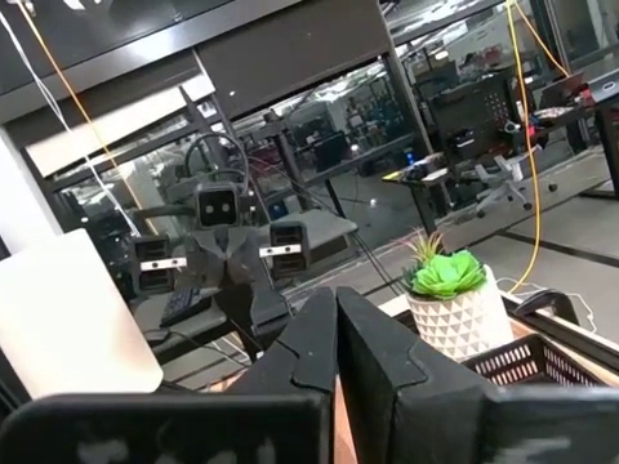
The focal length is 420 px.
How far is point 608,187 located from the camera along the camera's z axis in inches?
137.10

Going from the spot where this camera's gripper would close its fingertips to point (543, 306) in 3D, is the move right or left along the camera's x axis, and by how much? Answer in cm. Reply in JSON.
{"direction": "right", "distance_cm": 37.0}

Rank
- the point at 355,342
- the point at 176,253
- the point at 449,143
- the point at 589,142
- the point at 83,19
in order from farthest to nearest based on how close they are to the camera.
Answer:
the point at 589,142
the point at 83,19
the point at 449,143
the point at 176,253
the point at 355,342

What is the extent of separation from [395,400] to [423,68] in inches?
156.98

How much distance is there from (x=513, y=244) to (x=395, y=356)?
3511mm

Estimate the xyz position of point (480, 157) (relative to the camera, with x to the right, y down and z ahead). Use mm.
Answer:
(1039, -452, 2568)

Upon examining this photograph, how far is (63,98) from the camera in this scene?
321.5cm

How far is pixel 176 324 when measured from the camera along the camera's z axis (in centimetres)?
120.4

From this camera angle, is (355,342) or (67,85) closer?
(355,342)

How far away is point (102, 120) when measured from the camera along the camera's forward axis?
3.313m

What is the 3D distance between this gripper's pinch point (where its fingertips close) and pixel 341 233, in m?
1.083

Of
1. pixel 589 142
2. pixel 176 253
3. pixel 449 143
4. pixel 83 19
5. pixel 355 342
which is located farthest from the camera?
pixel 589 142

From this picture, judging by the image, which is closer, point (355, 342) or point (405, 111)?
point (355, 342)

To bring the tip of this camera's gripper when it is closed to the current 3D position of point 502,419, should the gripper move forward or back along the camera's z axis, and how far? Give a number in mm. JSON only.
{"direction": "back", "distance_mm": 74}

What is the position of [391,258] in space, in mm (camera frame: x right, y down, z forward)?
(705, 229, 3638)

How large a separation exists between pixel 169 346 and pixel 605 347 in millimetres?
946

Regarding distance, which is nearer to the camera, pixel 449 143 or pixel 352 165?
pixel 449 143

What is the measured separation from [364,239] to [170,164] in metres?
1.819

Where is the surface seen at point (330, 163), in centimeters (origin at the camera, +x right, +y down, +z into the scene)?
(18.4, -60.6, 368.4)

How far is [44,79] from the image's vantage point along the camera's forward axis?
3.157m

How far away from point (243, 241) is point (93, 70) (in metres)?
3.478

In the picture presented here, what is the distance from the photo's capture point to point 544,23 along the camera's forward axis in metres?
3.865

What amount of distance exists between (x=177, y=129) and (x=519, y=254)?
2.826 meters

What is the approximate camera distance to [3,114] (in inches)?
123.04

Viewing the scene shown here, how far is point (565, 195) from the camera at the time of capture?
12.134ft

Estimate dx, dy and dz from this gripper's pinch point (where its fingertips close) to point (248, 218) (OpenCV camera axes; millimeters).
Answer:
(-78, -34, 369)

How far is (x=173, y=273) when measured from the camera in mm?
427
